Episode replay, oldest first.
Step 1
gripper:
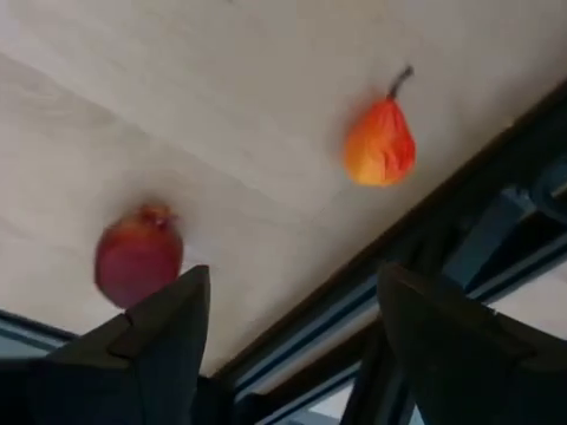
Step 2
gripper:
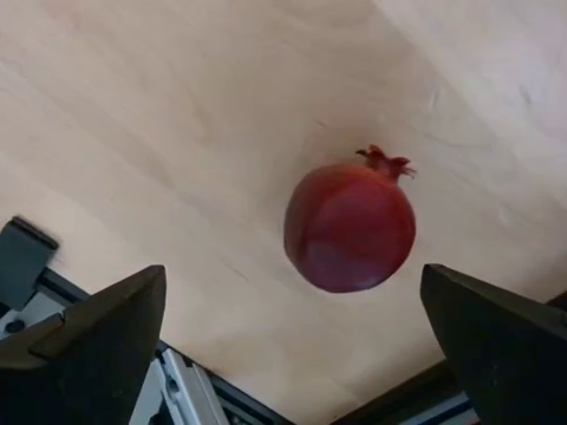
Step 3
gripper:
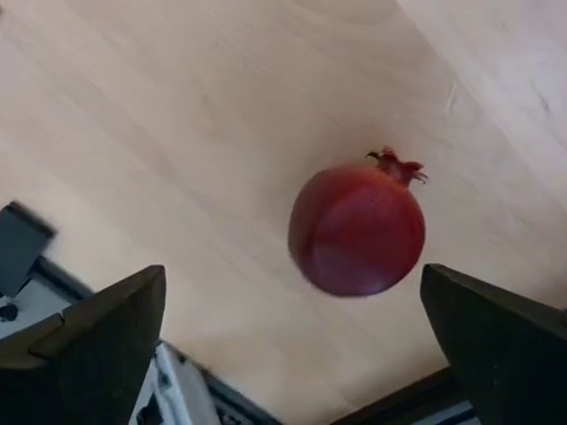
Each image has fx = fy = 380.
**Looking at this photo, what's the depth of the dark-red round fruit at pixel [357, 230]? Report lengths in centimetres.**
12.2 centimetres

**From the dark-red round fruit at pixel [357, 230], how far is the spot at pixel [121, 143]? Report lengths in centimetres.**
10.0 centimetres

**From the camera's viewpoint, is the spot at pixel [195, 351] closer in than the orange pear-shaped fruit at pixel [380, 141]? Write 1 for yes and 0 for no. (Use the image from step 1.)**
1

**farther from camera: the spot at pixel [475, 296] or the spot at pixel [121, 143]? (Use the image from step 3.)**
the spot at pixel [121, 143]

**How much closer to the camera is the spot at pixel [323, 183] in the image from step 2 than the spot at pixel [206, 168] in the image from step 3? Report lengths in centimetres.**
2.3 centimetres

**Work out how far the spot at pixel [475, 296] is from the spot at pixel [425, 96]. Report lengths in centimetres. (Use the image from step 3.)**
7.7 centimetres

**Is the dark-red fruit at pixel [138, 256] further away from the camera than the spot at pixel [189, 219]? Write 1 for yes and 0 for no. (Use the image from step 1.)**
0

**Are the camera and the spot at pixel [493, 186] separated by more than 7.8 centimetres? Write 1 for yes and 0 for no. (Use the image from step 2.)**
1

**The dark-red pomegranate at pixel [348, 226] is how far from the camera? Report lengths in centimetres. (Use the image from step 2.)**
12.5 centimetres

